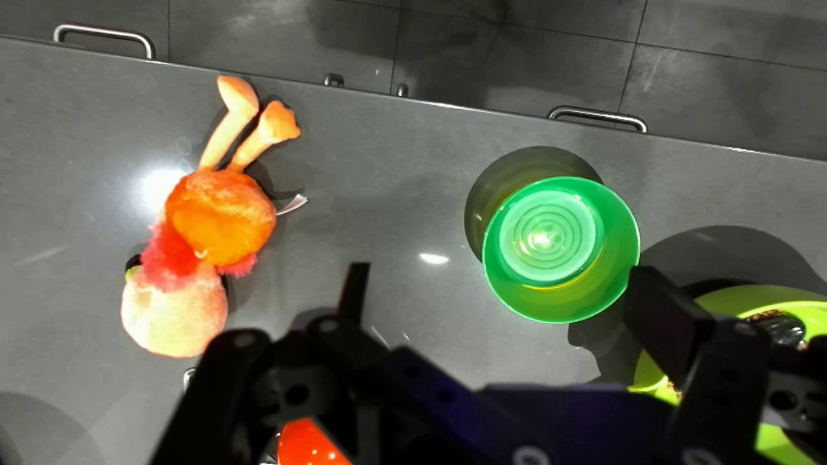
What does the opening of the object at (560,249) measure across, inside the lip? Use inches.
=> Roughly 4.4 in.
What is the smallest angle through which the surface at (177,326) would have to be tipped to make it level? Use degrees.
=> Roughly 21°.
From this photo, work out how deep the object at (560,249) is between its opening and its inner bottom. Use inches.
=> Roughly 1.6 in.
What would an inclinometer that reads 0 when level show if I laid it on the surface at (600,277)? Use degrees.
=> Roughly 71°.
